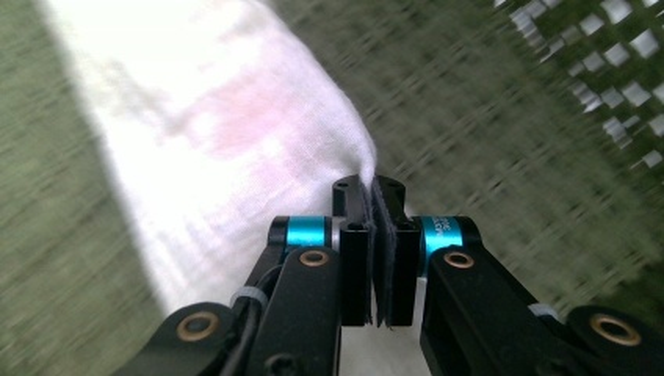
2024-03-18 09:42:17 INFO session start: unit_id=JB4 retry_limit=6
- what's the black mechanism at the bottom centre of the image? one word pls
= gripper
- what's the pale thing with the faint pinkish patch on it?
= It's a piece of white cloth.
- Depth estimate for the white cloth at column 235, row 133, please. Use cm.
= 13.5
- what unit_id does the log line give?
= The unit_id is JB4.
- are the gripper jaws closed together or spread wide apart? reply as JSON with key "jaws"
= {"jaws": "closed together"}
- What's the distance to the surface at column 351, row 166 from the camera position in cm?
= 11.3
